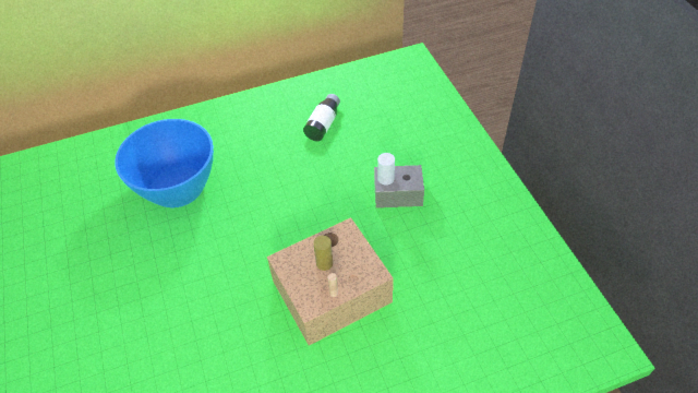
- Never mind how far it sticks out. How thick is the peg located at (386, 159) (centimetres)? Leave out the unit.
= 2.9
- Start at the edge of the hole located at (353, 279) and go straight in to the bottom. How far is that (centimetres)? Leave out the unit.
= 0.3
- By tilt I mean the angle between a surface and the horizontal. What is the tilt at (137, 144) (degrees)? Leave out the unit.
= 75
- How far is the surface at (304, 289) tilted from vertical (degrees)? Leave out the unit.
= 90
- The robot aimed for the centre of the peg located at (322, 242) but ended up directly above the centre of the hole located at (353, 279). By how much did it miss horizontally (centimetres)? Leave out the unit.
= 5.3
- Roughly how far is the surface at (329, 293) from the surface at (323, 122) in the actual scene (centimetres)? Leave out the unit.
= 39.8
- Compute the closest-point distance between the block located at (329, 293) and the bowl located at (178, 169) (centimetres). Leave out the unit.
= 19.9
